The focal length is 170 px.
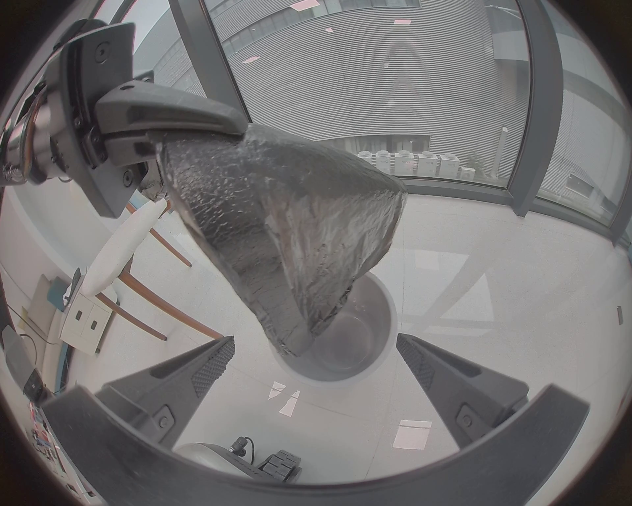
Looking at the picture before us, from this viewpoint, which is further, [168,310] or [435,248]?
[435,248]

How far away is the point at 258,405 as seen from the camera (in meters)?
0.392

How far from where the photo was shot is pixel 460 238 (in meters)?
0.561

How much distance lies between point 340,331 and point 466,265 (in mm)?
509

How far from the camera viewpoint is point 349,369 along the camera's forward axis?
0.412 metres

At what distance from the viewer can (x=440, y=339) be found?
38.6cm

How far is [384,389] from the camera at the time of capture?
1.164 ft

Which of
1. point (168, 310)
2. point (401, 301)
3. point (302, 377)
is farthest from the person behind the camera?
point (401, 301)

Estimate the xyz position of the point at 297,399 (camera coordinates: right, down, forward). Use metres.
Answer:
(-0.050, 0.401, 0.389)

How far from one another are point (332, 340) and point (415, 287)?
12.41 inches

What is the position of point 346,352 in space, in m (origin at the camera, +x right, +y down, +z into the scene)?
(0.088, 0.278, 0.445)

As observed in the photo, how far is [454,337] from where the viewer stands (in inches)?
14.71

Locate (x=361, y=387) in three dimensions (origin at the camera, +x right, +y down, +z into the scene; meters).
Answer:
(0.122, 0.350, 0.373)

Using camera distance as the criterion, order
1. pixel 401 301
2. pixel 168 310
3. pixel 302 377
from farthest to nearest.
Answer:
pixel 401 301 → pixel 168 310 → pixel 302 377

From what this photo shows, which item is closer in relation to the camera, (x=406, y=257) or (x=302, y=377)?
(x=302, y=377)

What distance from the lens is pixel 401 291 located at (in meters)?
0.514

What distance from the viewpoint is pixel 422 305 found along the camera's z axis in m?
0.462

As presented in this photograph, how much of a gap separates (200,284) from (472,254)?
4.091 feet

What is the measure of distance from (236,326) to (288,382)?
294mm

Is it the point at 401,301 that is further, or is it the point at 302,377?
the point at 401,301

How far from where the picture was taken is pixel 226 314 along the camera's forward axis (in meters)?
0.635

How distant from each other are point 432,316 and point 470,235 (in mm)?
412

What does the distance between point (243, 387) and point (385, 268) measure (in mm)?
624
